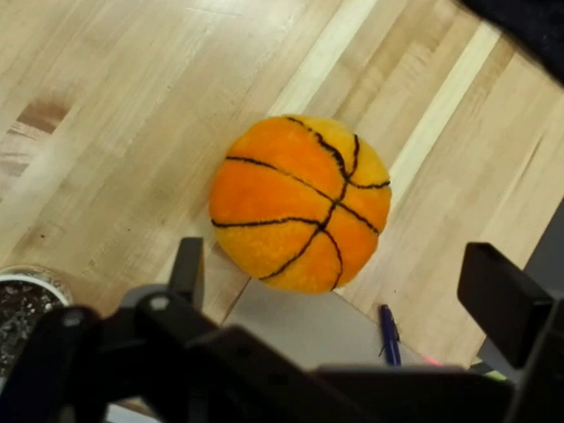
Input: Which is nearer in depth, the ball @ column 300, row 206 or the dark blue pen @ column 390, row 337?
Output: the ball
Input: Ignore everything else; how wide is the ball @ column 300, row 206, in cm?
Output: 13.0 centimetres
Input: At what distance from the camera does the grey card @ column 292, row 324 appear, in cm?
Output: 42.1 centimetres
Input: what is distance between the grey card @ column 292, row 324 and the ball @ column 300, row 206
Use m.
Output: 0.151 metres
